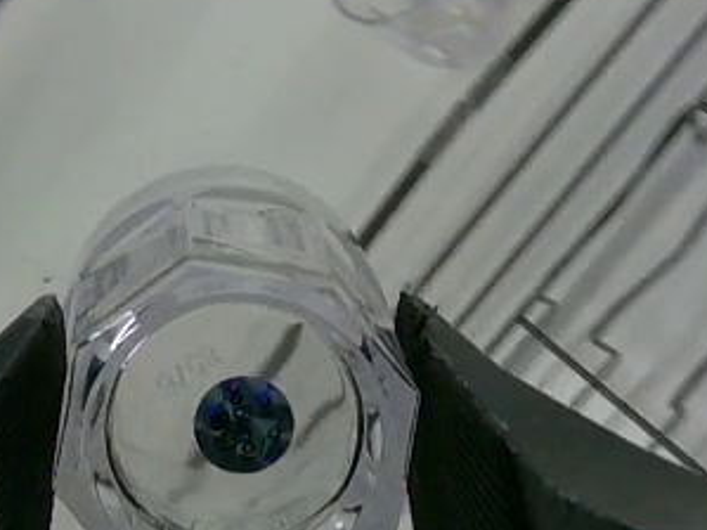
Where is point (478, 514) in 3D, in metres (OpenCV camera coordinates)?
(0.013, 0.026, 0.101)

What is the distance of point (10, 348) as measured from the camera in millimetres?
118

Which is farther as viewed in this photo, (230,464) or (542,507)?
(230,464)

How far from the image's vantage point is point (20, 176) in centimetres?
59.2

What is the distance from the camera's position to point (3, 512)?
0.102m

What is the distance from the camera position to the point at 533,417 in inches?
3.96

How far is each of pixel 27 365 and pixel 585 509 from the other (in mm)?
71

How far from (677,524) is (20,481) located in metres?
0.076

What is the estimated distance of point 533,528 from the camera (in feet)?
0.272

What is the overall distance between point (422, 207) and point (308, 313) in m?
0.325

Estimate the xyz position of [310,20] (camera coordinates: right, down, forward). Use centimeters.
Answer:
(-2.4, -13.5, 50.3)

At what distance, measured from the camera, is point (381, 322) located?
0.132 m

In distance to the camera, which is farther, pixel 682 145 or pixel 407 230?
pixel 407 230

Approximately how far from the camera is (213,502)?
12.8 cm

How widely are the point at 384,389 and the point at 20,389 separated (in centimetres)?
4.7

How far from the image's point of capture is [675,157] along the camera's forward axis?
39.3cm

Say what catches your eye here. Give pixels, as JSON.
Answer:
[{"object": "clear glass tumbler", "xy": [235, 386]}]
